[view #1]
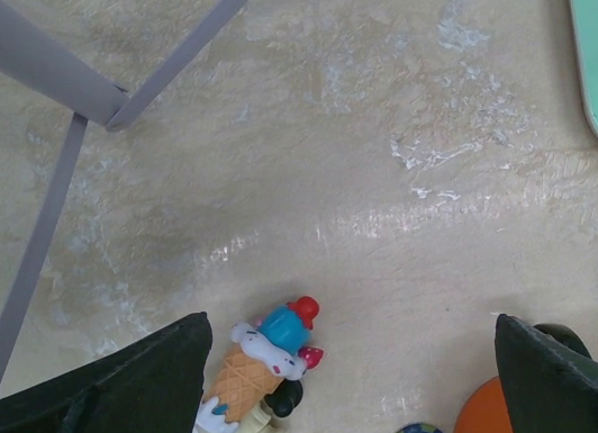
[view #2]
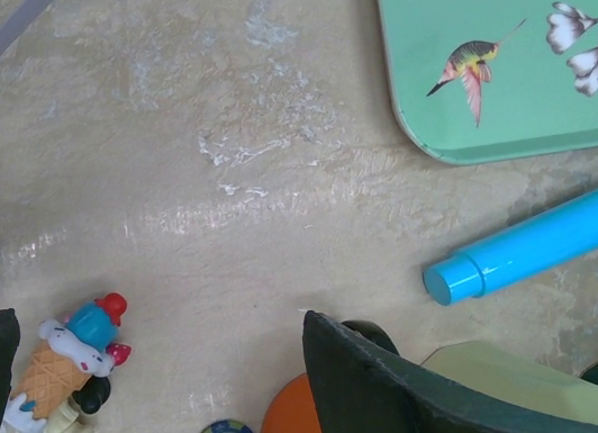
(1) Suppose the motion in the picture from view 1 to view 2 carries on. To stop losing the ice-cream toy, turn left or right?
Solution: Left.
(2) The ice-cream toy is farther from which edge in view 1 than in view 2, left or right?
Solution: Left.
